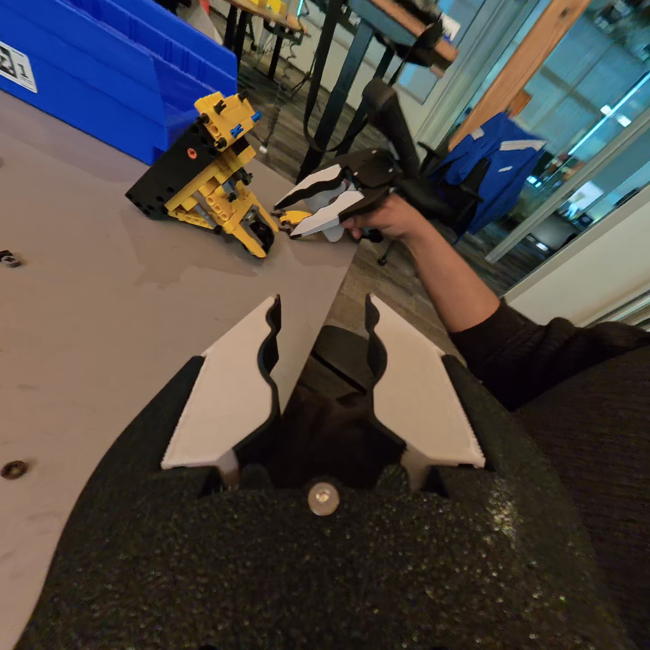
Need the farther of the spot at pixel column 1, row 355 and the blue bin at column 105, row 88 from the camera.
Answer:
the blue bin at column 105, row 88
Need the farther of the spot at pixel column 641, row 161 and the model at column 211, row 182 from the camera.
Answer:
the spot at pixel column 641, row 161
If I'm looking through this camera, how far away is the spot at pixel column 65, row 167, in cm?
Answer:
25.2 centimeters
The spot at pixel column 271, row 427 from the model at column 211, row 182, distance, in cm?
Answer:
24.0 centimeters
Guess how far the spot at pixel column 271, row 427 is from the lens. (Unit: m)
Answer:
0.071 meters
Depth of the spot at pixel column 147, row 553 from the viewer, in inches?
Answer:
1.8 inches
